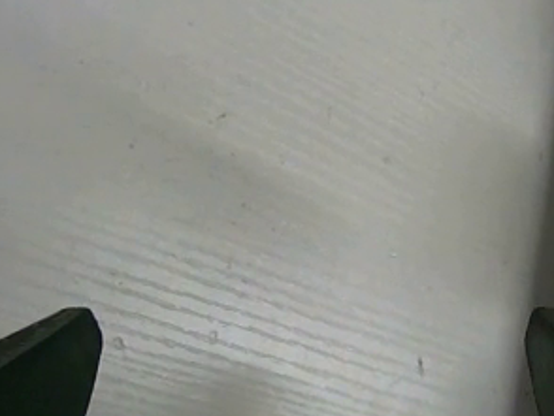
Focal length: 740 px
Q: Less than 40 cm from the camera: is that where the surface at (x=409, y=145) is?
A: yes
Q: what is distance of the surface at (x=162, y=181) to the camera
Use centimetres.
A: 19.5 cm
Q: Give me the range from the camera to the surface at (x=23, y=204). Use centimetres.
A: 17.9 cm
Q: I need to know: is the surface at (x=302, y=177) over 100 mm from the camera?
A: yes
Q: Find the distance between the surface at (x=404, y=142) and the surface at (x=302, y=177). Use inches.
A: 1.6 in
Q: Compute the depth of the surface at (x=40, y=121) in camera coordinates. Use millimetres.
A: 186 mm
